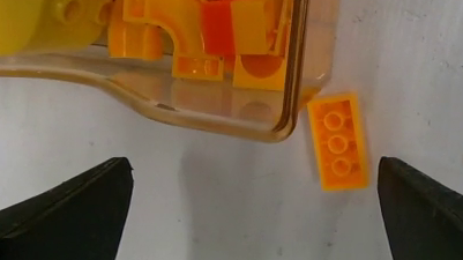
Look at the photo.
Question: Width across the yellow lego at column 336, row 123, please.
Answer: 1.7 centimeters

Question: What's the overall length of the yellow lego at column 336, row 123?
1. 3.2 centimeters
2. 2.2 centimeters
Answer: 1

